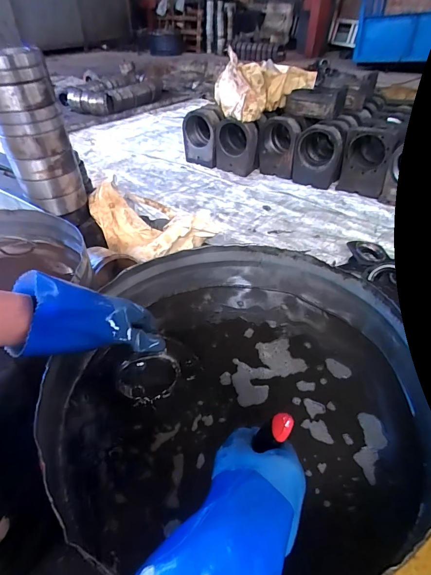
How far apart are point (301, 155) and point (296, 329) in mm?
1060

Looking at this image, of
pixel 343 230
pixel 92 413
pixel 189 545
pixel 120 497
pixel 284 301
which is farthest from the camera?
pixel 343 230

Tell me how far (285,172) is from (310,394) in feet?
4.088

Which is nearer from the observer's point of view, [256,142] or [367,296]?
[367,296]

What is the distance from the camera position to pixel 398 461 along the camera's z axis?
0.470 meters

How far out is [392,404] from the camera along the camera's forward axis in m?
0.537

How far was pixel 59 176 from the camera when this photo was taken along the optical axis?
3.306ft

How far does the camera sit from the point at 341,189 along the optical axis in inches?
58.88

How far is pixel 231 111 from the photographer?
150.9 centimetres

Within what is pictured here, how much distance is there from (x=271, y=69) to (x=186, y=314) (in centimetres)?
133.3

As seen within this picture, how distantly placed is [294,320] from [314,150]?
1.107 m

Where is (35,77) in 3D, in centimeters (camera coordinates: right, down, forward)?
(-44.9, -52.4, 86.5)

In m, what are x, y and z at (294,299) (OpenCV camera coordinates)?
(0.159, 0.025, 0.701)

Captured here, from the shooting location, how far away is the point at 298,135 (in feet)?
4.829

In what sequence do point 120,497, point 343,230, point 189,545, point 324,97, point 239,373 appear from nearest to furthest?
point 189,545 < point 120,497 < point 239,373 < point 343,230 < point 324,97

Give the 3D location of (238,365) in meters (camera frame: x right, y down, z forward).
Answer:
(0.038, 0.132, 0.587)

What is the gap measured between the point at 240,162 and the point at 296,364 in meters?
1.252

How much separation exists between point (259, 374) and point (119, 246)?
69.0 centimetres

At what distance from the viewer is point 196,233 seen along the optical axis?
1036 mm

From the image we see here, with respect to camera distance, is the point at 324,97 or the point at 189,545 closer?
the point at 189,545

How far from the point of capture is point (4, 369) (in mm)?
511

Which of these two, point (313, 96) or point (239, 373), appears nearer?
point (239, 373)

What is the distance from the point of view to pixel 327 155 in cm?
155.9
